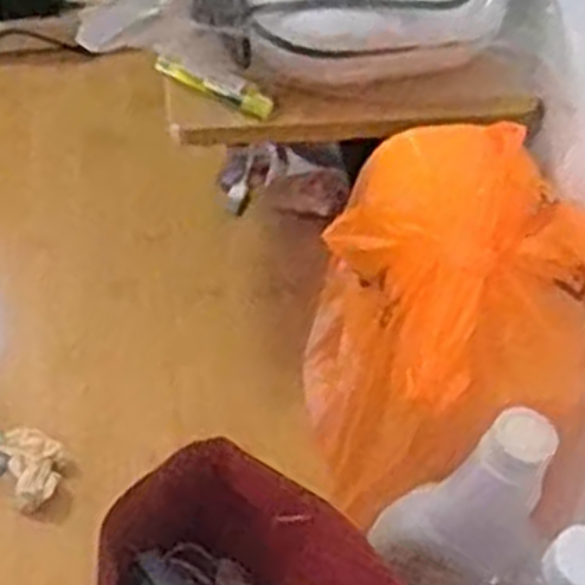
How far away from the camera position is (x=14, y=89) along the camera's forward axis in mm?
869

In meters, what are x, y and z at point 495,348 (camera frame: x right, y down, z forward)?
(0.103, 0.029, 0.532)

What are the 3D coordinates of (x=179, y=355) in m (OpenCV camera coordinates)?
(-0.081, 0.045, 0.746)

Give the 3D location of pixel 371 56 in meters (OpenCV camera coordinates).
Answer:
(0.044, -0.131, 0.593)

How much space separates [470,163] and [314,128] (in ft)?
0.381

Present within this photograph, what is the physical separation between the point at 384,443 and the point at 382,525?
0.047 m

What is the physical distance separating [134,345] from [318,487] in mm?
180

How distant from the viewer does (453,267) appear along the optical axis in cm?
51.3

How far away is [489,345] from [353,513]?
0.167 m

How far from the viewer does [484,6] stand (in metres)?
0.586

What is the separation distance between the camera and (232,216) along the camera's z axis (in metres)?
0.828

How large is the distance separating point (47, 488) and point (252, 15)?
31.1 cm

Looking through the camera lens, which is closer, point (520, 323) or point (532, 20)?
point (520, 323)

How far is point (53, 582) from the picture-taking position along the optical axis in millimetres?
633

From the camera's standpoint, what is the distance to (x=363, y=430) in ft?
2.003

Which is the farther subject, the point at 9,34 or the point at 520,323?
the point at 9,34

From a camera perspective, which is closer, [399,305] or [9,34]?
[399,305]

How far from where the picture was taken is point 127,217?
2.715 ft

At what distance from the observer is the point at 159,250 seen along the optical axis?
2.658 ft

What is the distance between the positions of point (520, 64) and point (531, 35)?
17mm

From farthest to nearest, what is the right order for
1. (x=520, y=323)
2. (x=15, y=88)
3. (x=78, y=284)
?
1. (x=15, y=88)
2. (x=78, y=284)
3. (x=520, y=323)

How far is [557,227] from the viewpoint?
55.4 cm

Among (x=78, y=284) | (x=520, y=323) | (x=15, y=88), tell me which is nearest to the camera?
(x=520, y=323)
